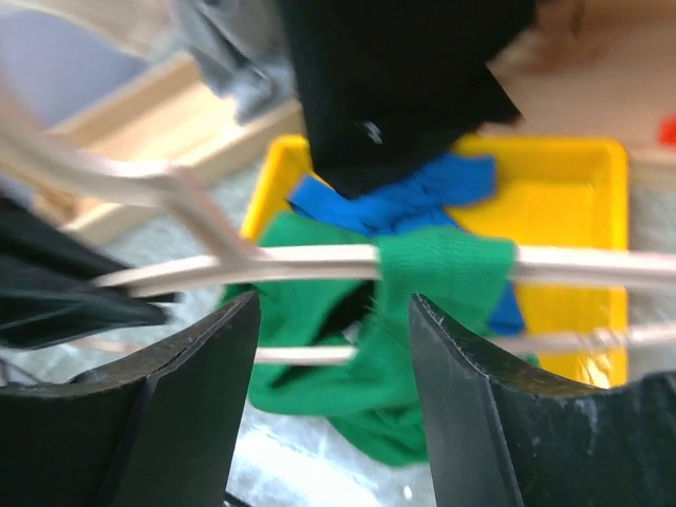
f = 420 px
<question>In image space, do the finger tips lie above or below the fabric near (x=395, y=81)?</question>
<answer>below</answer>
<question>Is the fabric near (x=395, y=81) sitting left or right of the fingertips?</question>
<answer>right</answer>
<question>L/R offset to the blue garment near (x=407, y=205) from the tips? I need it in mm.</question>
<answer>right 69 millimetres</answer>
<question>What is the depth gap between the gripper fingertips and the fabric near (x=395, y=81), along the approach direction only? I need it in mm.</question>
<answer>291 millimetres</answer>
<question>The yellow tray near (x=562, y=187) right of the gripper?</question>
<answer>yes</answer>
